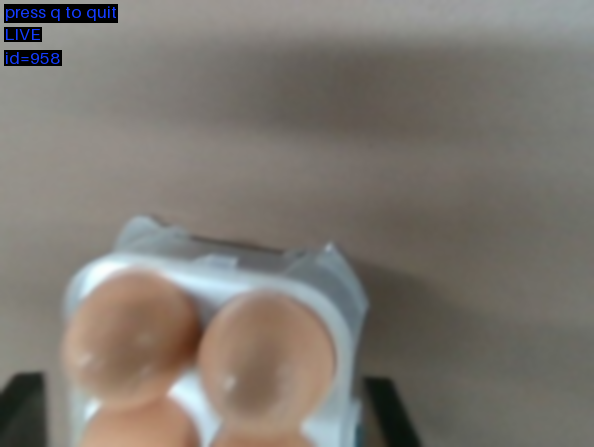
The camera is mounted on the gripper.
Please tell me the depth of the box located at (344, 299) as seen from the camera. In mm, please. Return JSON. {"estimate_mm": 215}
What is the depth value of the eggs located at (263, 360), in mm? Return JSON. {"estimate_mm": 187}
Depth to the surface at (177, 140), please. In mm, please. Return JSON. {"estimate_mm": 232}
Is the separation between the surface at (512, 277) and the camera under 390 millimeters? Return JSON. {"estimate": true}
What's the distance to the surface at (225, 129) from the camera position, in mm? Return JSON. {"estimate_mm": 226}
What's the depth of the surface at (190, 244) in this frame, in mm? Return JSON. {"estimate_mm": 229}
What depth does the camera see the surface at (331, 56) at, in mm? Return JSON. {"estimate_mm": 209}
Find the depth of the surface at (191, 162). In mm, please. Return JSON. {"estimate_mm": 234}
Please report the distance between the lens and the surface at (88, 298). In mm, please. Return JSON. {"estimate_mm": 204}
